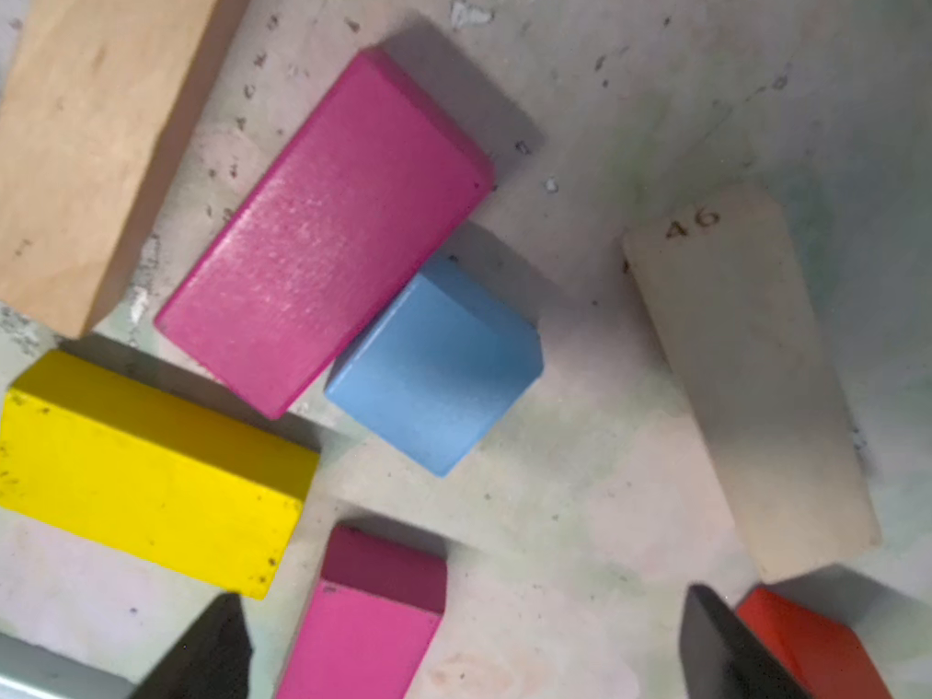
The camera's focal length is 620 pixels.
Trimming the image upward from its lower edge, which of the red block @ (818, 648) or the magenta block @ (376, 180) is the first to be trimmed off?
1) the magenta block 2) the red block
2
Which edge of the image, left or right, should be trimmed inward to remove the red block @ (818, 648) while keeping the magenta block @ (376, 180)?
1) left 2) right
2
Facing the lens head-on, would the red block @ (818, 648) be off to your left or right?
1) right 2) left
2
